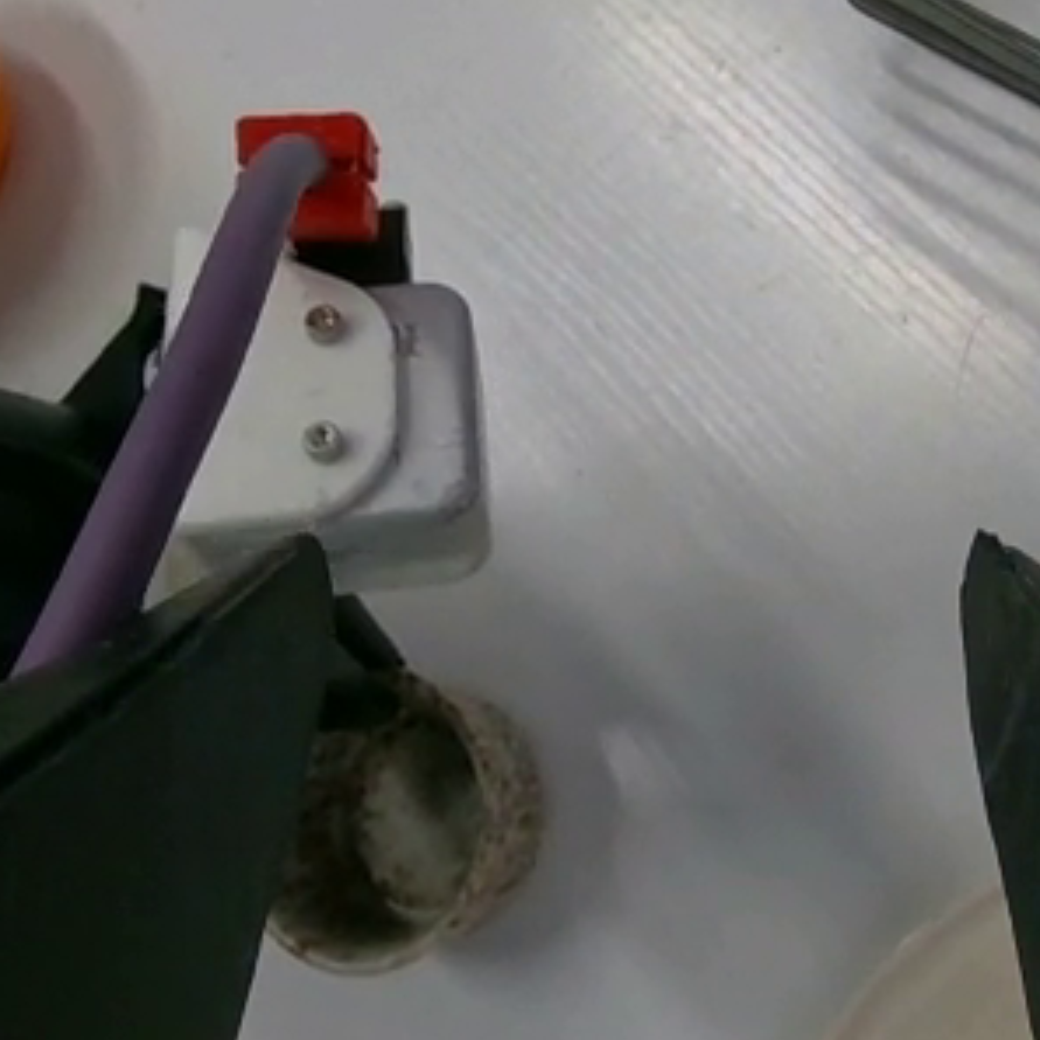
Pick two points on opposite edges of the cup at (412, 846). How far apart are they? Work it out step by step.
True size ≈ 6.7 cm
Edges: (380, 972), (452, 691)
Size in the image = √((452 - 380)² + (972 - 691)²) = 290 px
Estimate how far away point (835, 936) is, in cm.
32.8
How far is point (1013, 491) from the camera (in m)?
0.338
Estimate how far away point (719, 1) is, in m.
0.391
